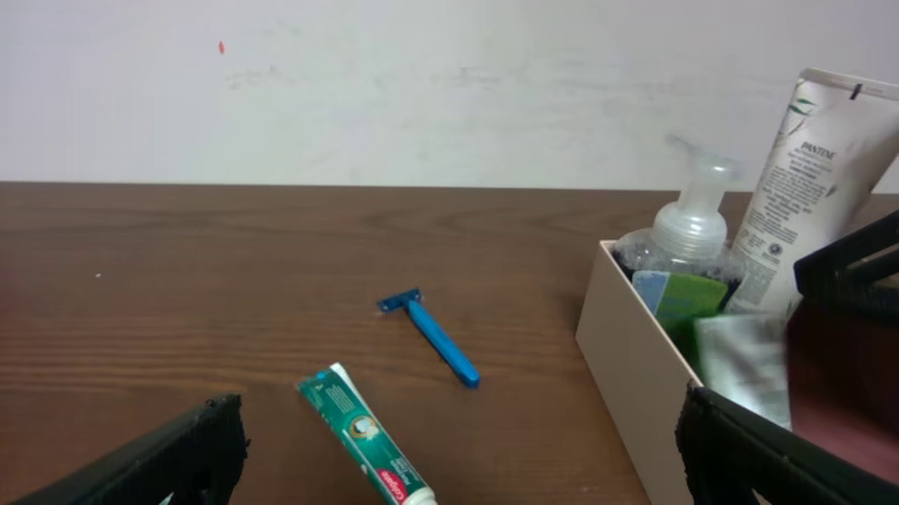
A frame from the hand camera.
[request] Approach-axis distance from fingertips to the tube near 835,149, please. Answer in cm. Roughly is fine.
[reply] approx. 18 centimeters
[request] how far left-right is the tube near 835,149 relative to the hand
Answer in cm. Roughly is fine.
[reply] right: 22 centimeters
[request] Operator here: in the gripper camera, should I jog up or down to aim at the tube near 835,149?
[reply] up
